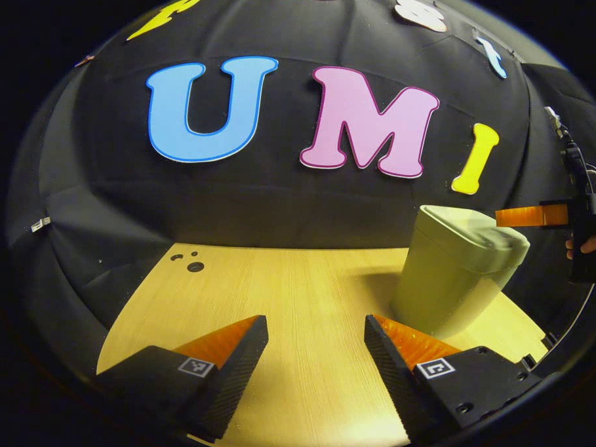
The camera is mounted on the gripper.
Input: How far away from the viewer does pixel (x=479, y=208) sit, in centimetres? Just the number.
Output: 58.2
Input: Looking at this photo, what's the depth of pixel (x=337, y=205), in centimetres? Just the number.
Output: 56.2
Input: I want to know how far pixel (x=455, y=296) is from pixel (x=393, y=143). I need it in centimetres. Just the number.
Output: 42.7
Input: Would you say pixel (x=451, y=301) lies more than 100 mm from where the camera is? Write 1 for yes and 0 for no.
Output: 1
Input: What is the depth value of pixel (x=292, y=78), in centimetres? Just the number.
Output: 36.8
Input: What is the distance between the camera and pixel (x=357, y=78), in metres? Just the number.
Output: 0.368
